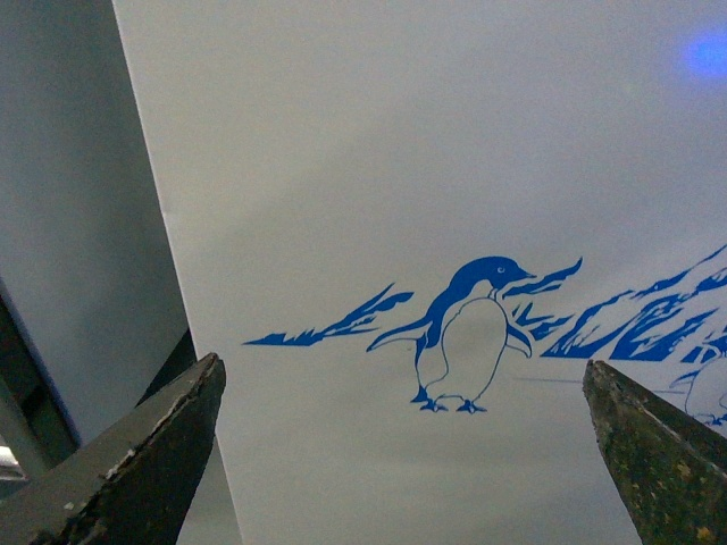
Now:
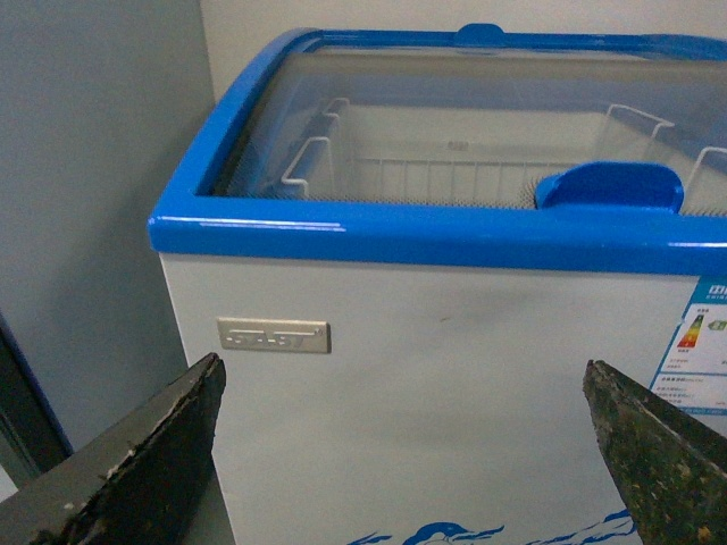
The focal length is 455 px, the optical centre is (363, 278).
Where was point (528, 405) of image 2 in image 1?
[517, 419]
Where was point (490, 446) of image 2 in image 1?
[480, 458]
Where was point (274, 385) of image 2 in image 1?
[273, 399]
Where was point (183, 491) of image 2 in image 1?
on the gripper
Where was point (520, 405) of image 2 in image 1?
[509, 419]
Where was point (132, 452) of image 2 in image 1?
on the gripper
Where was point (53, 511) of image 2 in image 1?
on the gripper
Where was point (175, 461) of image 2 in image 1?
on the gripper
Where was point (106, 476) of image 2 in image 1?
on the gripper
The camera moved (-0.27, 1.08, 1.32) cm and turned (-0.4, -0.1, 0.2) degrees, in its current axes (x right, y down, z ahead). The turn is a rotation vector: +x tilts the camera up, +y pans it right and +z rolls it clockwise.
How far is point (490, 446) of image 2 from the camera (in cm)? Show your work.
In image 1: (480, 458)
Lens distortion: small
Corrected for the turn = (480, 458) rotated by (0.4, 0.1, -0.2) degrees = (481, 454)
Shift in x = 481 - 490 = -9 px, too small to triangulate
Depth by eye: about 32.2 cm
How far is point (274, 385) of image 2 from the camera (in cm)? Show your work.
In image 1: (273, 399)
Lens distortion: small
Corrected for the turn = (273, 399) rotated by (0.4, 0.1, -0.2) degrees = (274, 396)
Shift in y = 396 - 385 = 11 px
Pixels from centre = 396 - 278 = 118 px
Depth = (focal length * move down - pixels from centre * move ahead) / shift = (455 * 1.08 - 118 * 1.32) / 11 = (491.4 - 155.76) / 11 = 335.64 / 11 = 30.5 cm
